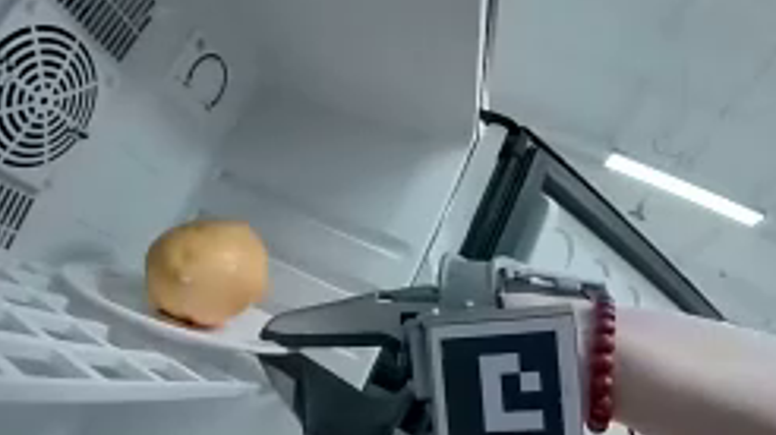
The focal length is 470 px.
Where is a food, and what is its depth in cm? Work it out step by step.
Pixel: (206, 269)
Edge pixels: (146, 274), (266, 274)
Size in pixels = 266 - 146 = 120 px
Physical size: about 6.8 cm
Distance = focal length * physical size / size in pixels = 470 * 6.8 / 120 = 26.6 cm
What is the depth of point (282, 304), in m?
0.360
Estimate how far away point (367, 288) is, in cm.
35.8
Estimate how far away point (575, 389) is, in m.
0.154
